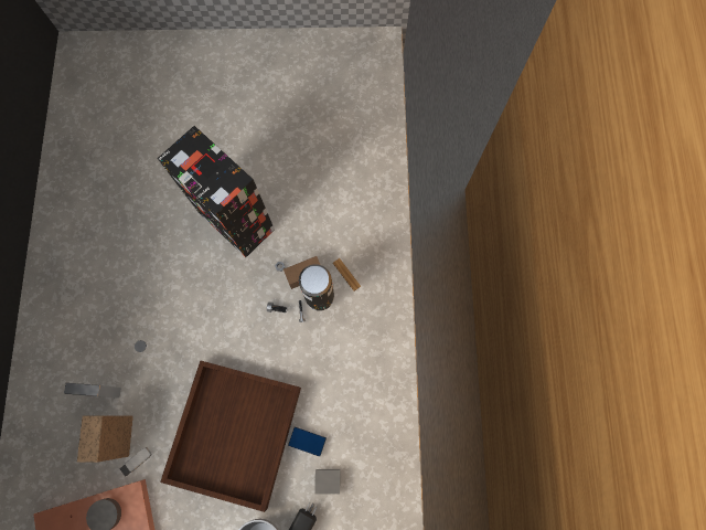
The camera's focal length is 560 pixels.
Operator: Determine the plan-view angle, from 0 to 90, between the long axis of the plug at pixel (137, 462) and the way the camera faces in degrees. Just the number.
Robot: 50
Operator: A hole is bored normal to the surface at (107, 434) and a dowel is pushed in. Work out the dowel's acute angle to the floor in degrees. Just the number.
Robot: 0
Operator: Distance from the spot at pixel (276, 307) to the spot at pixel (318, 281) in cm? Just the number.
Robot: 14.7
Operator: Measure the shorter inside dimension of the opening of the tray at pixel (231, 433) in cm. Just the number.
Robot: 16.0
